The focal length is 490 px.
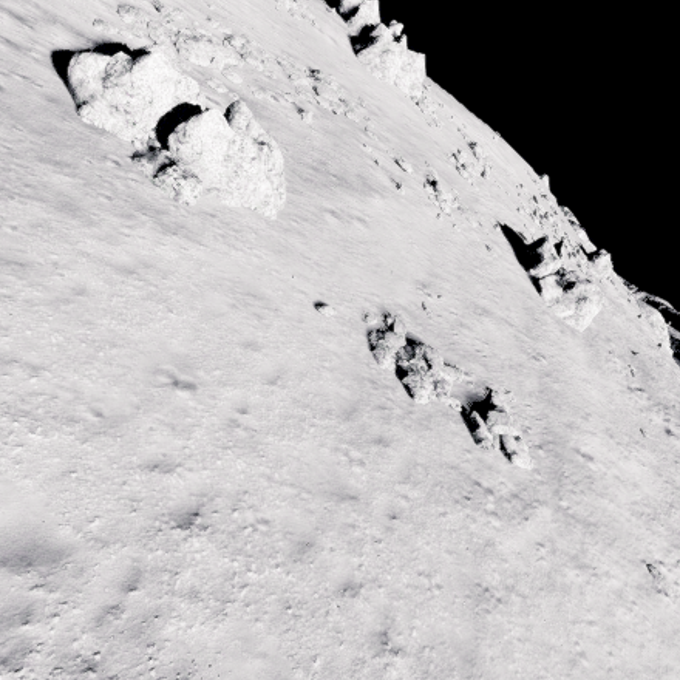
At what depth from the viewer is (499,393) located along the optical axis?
61.9 feet

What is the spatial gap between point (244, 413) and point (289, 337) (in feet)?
10.7

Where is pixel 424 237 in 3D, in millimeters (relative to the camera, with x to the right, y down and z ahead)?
(4316, -5182, 24678)

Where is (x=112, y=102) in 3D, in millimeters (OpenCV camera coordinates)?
(-6669, -7007, 14946)

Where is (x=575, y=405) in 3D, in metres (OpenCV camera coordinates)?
(11.17, 3.09, 22.75)

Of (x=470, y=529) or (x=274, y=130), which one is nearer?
(x=470, y=529)

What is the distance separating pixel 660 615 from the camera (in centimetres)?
1505

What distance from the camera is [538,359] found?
77.6ft

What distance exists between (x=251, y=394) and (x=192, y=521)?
11.2 ft

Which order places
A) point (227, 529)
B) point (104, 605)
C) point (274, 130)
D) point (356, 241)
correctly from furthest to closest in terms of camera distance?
point (274, 130) → point (356, 241) → point (227, 529) → point (104, 605)

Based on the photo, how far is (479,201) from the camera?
115ft

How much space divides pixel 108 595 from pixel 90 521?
1142mm

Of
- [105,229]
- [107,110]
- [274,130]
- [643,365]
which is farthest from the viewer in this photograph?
[643,365]

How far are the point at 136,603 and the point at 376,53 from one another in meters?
38.8

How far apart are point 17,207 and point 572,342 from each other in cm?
2751

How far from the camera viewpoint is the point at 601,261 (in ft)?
181

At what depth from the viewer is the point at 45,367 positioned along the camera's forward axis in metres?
9.01

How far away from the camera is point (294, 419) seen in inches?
458

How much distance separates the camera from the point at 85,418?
8796 millimetres

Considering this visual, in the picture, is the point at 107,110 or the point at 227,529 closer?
the point at 227,529

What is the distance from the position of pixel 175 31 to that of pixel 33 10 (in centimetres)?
671

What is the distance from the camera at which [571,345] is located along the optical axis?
28224mm

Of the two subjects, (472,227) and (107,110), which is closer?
(107,110)
